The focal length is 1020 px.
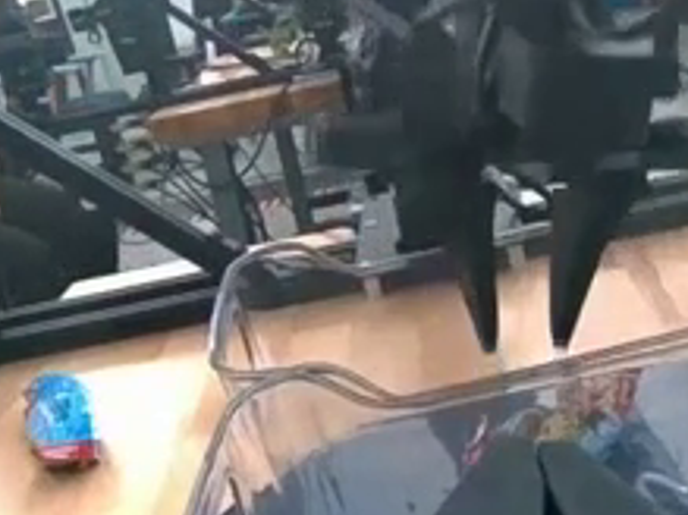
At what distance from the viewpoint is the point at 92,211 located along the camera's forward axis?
2.649ft

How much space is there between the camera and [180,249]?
77.5 cm

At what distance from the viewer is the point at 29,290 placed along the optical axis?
0.83 m

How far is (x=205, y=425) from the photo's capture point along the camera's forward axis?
1.976 feet

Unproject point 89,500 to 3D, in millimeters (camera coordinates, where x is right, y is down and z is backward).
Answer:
(-131, 128, -542)

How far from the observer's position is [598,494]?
83 mm

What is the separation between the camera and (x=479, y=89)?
0.40m

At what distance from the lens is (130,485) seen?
0.55 metres

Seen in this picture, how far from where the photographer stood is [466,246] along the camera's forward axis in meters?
0.42

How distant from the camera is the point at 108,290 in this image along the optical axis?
0.84 m
